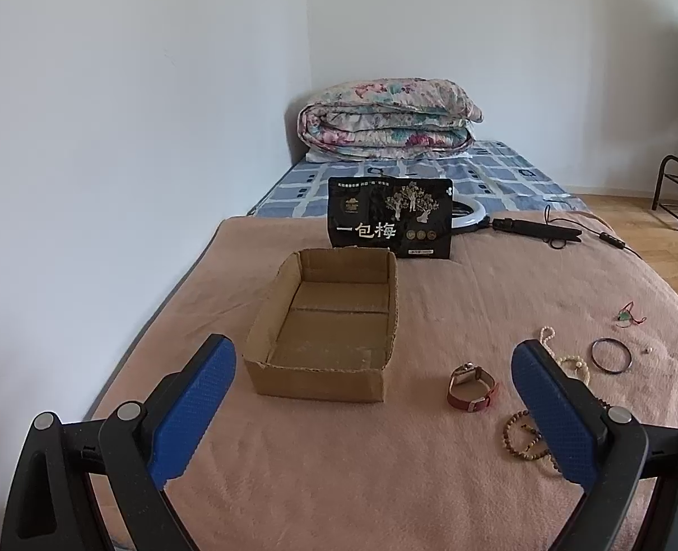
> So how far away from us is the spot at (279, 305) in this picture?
Somewhere near 51.5 cm.
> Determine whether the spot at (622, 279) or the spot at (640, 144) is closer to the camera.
The spot at (622, 279), it seems.
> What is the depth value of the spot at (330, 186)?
67.3 cm.
